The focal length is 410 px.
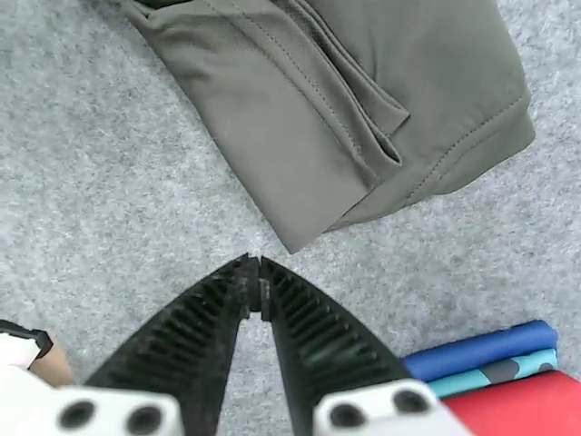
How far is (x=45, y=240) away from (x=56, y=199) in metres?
0.027

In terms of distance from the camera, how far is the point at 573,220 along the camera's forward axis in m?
0.232

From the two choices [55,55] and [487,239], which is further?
[487,239]

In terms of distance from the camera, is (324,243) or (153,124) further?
(324,243)

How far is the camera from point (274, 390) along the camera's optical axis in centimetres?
28.0

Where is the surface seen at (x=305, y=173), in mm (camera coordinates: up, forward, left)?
(21, 215, -10)

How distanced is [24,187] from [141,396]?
0.597ft

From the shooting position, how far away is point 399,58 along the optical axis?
7.60 inches

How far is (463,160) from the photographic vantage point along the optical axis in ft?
0.669

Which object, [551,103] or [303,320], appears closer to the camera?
[303,320]

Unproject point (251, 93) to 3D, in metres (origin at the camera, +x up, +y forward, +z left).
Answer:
(0.057, 0.195, 0.016)

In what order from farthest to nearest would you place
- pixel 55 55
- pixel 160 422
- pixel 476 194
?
pixel 476 194, pixel 55 55, pixel 160 422

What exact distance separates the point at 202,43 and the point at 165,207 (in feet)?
0.291

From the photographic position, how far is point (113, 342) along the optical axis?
0.258 m

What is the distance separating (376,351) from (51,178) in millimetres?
192

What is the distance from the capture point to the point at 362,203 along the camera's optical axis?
0.223m

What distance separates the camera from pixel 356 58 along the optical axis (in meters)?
0.192

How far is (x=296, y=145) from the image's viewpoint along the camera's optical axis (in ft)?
0.684

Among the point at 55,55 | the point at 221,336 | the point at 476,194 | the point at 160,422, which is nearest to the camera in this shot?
the point at 160,422

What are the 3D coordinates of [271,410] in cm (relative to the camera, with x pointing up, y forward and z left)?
(-13.7, 28.8, 1.0)

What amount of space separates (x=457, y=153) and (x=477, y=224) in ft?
0.169

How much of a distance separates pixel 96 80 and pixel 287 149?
9.5cm

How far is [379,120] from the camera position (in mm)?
205
